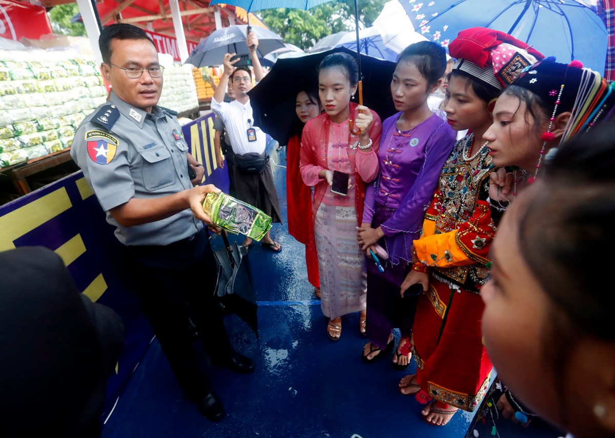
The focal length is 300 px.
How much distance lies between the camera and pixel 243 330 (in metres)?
2.46

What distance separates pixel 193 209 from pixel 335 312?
150 cm

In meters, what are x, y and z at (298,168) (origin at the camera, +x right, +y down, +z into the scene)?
(-0.07, -0.40, 2.35)

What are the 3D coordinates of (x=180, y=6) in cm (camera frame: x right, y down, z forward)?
(-421, -706, 981)

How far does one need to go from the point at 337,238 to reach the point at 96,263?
1570 millimetres

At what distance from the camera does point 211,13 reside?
951 centimetres

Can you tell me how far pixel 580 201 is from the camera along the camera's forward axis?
1.18 ft

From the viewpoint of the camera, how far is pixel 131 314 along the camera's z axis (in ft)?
7.05

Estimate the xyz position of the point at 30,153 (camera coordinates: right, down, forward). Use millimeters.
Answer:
(-1989, -471, 2123)

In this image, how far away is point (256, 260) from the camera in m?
3.38

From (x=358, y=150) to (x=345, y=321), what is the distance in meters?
1.50

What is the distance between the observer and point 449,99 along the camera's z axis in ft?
4.51

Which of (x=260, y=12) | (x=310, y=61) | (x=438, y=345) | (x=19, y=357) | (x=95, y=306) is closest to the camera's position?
(x=19, y=357)

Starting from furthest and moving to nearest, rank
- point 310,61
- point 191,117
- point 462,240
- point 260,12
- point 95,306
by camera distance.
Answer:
point 260,12
point 191,117
point 310,61
point 462,240
point 95,306

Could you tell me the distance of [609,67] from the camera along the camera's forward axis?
4.37ft

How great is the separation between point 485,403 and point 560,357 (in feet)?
3.19

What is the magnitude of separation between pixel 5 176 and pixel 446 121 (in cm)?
279

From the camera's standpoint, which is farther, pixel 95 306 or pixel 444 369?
pixel 444 369

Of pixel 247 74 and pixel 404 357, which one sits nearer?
pixel 404 357

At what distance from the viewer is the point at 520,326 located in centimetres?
43

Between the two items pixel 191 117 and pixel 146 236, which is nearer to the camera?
pixel 146 236

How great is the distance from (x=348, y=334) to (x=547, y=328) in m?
2.12

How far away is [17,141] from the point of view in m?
2.03
